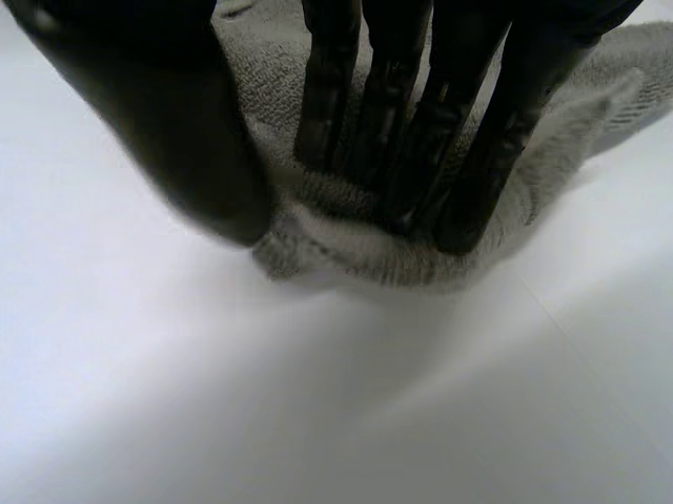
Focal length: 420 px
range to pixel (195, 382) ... 14.0 centimetres
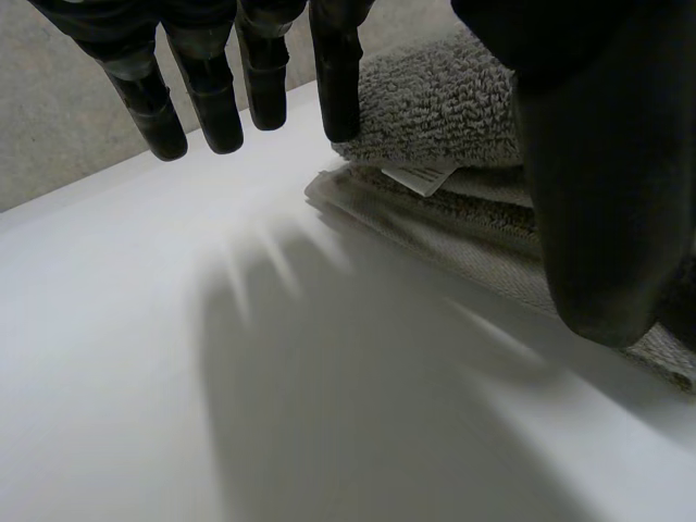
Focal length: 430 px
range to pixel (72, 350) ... 21.2 centimetres
